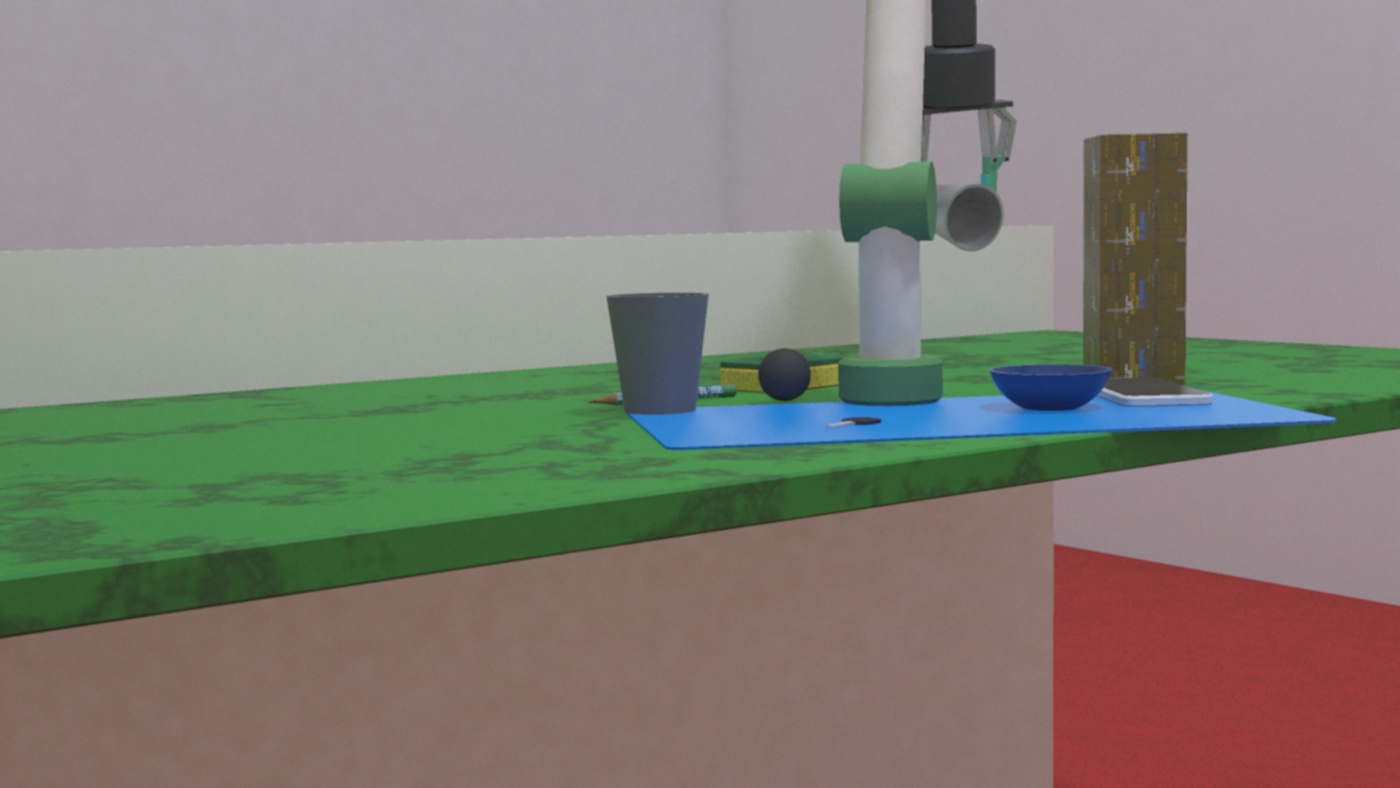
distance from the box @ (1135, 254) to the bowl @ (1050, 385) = 0.3 meters
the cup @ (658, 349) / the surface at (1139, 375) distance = 0.4 meters
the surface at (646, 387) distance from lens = 1.3 meters
